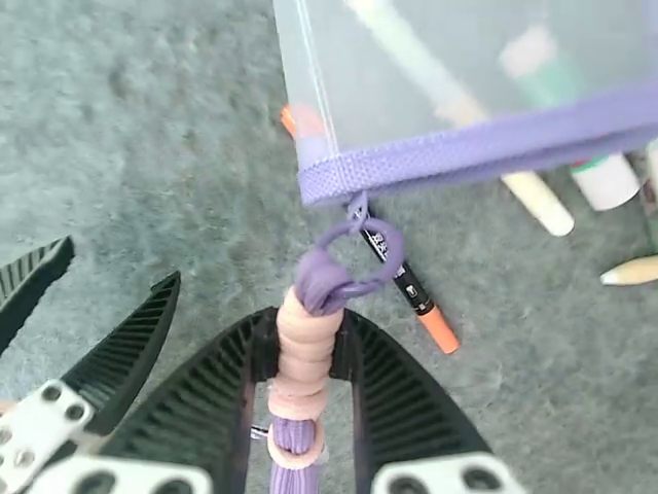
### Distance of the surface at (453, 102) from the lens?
20.3 cm.

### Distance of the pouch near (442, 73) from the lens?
20.1 cm.

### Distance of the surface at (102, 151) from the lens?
21.7 cm.

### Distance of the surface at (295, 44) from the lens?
20.0 cm.

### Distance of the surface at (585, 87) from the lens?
20.1 cm.

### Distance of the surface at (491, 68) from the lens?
20.0 cm.

